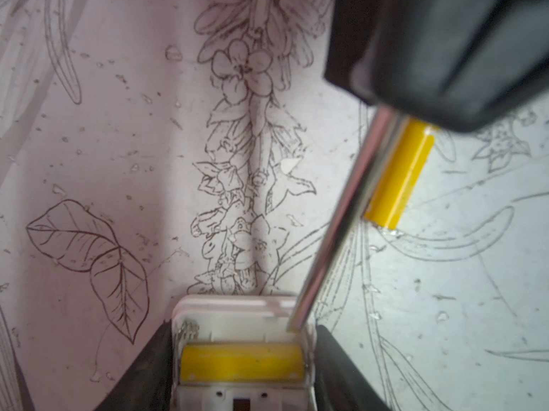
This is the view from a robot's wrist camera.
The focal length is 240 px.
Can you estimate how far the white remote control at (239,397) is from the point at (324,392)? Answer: 2.9 centimeters
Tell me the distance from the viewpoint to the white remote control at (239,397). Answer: 8.3 centimeters
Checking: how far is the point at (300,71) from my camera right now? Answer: 8.7 centimeters
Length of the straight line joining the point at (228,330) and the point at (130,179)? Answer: 6.7 centimeters
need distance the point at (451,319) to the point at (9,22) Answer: 20.3 centimeters
